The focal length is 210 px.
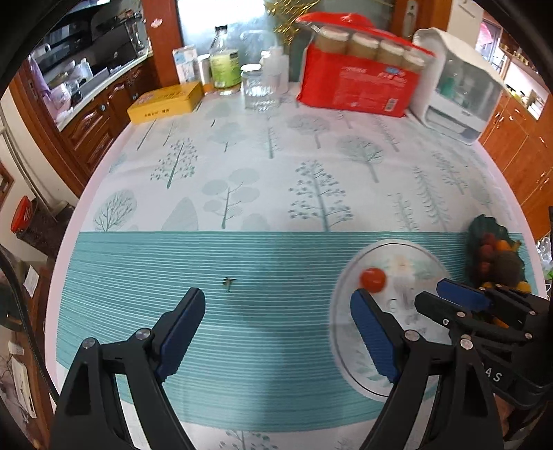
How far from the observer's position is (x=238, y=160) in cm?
31.7

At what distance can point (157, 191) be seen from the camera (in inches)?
11.29

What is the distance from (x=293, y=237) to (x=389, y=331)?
184 millimetres

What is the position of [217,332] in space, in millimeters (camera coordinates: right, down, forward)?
(-60, 101, 196)

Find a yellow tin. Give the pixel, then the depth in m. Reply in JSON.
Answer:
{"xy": [166, 102], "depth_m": 0.374}

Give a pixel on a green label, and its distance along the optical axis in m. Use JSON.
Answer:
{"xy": [225, 64], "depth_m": 0.374}

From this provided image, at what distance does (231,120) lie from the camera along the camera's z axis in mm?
380

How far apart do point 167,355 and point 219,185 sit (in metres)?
0.258

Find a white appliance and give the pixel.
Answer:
[460,93]

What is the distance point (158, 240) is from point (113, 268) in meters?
0.080

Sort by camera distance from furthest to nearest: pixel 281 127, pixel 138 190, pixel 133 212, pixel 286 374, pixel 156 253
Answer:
pixel 281 127, pixel 138 190, pixel 133 212, pixel 156 253, pixel 286 374

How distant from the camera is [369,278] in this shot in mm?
205

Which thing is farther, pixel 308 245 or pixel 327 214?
pixel 327 214

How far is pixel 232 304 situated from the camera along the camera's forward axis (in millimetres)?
212

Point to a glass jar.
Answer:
(258, 87)

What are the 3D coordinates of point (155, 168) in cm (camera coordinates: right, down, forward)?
(-20.8, -11.5, 31.3)

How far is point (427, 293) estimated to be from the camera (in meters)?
0.135

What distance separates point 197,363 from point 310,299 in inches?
5.44

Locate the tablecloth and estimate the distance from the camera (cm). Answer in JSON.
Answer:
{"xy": [173, 277], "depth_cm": 22.4}

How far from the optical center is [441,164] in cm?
33.9

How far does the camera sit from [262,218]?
0.264 metres
